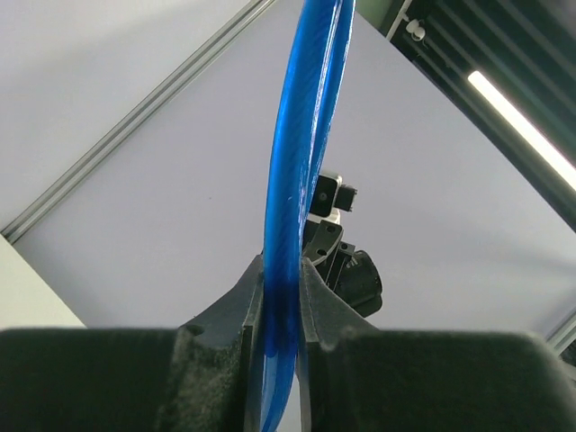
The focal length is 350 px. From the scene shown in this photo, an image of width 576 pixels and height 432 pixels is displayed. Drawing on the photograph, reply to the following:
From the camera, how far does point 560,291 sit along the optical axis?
80.3 centimetres

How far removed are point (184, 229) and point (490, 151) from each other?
73.5 centimetres

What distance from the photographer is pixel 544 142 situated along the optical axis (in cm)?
229.8

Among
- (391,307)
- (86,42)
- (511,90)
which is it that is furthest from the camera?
(511,90)

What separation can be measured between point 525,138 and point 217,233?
2450 millimetres

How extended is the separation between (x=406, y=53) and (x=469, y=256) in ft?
7.231

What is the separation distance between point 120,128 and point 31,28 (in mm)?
324

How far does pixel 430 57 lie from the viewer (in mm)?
2513

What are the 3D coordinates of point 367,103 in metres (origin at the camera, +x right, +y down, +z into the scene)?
(0.178, -0.273, 0.808)

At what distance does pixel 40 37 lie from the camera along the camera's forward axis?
0.501 metres

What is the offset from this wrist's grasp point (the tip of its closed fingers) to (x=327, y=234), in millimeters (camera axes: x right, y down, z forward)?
(36, -7, 158)

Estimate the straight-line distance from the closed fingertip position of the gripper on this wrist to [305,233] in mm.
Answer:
177

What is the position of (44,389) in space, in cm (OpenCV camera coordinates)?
(-2.2, 1.5, 3.1)

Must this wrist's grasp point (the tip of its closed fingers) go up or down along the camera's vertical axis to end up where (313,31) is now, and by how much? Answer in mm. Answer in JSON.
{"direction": "up", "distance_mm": 72}

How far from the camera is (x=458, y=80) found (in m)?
2.494

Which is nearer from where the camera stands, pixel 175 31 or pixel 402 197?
pixel 175 31

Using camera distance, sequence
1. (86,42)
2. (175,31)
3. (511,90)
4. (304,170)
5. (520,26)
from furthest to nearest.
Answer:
(511,90)
(520,26)
(175,31)
(86,42)
(304,170)

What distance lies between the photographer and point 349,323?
0.081 metres

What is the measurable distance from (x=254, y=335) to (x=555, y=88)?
252.3 cm

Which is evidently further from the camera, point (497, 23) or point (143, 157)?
point (497, 23)

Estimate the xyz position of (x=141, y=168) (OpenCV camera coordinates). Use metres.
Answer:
(-0.348, -0.121, 0.813)

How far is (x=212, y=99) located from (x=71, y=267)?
1.672ft

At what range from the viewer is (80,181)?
2.641 ft

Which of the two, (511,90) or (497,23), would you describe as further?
(511,90)

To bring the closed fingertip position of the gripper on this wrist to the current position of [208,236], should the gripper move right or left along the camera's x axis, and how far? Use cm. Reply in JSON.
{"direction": "left", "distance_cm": 18.7}

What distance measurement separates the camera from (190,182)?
0.815 m

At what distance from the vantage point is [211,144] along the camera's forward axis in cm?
82.0
